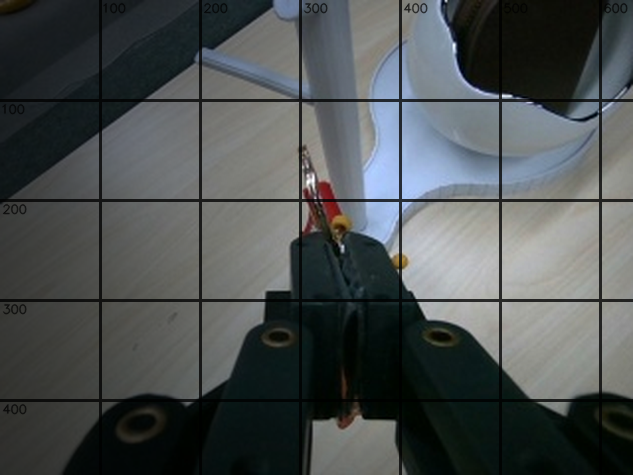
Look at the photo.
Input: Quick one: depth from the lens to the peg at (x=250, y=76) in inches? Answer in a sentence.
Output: The peg at (x=250, y=76) lies at roughly 6.9 in from the camera.
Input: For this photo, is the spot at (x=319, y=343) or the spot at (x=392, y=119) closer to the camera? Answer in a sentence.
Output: Between the spot at (x=392, y=119) and the spot at (x=319, y=343), the nearer to the camera turns out to be the spot at (x=319, y=343).
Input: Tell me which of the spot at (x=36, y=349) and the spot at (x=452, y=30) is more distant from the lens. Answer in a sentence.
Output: Comparing the spot at (x=452, y=30) and the spot at (x=36, y=349), the more distant object is the spot at (x=36, y=349).
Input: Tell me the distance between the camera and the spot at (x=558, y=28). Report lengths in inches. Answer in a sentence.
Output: In camera coordinates, the spot at (x=558, y=28) has a depth of 9.5 in.
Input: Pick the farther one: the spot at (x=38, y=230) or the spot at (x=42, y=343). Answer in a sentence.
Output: Out of the spot at (x=38, y=230) and the spot at (x=42, y=343), the one further from the camera is the spot at (x=38, y=230).
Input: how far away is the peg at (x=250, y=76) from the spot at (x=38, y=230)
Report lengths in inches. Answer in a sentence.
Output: The straight-line distance between the spot at (x=38, y=230) and the peg at (x=250, y=76) is 11.2 in.
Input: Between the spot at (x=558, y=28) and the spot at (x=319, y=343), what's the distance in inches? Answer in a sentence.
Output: The spot at (x=558, y=28) and the spot at (x=319, y=343) sit about 9.8 in from each other.
